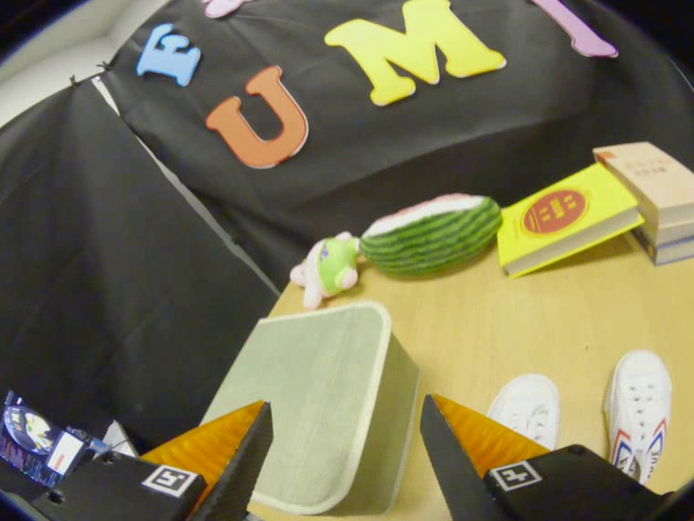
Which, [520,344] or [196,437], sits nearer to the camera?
[196,437]

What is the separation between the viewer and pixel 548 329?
344 millimetres

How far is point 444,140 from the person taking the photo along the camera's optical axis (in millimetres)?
649

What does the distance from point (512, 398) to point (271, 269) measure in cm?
98.6

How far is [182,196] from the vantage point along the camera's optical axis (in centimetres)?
94.7

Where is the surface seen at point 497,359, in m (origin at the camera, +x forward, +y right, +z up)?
(0.353, 0.214, -0.154)

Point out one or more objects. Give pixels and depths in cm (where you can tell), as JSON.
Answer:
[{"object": "watermelon-shaped cushion", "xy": [431, 233], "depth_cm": 52.1}, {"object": "small packet", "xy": [38, 443]}, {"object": "wooden table", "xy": [556, 320], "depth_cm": 34.8}, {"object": "small plush toy", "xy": [328, 267], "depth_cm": 67.0}, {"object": "yellow book", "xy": [569, 216], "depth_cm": 39.2}, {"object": "pale green fabric storage box", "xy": [323, 401], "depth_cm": 26.9}]

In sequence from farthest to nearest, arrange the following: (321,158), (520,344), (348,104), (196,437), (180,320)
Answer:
1. (180,320)
2. (321,158)
3. (348,104)
4. (520,344)
5. (196,437)

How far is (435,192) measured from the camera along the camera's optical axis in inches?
29.39

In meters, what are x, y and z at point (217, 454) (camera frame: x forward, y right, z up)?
(0.080, -0.050, -0.083)

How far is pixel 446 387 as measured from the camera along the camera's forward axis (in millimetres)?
357

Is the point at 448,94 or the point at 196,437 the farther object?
the point at 448,94

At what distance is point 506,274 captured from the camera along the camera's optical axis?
1.615 feet

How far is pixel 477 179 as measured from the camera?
685mm

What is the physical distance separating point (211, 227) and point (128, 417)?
924mm

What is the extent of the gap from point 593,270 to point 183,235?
1.177m

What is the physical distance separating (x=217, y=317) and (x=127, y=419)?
63.6 cm

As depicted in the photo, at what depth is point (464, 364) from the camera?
1.234 ft
